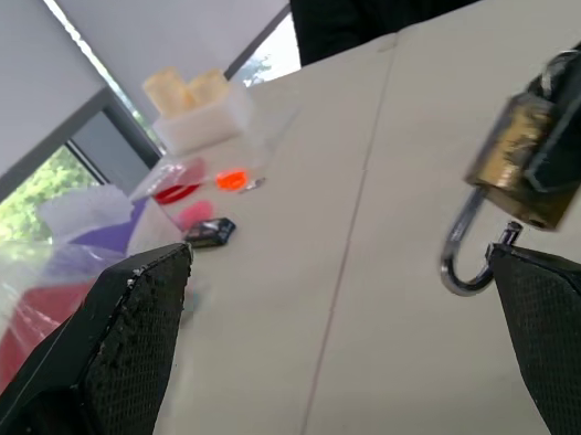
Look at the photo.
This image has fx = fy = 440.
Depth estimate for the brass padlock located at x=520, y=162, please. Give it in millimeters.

88 millimeters.

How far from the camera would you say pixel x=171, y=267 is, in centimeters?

The camera is 8.9 centimeters from pixel x=171, y=267.

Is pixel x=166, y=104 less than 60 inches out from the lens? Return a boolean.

True

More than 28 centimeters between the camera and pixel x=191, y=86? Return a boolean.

True

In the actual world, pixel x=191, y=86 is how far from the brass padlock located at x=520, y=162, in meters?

That's roughly 0.573 meters.

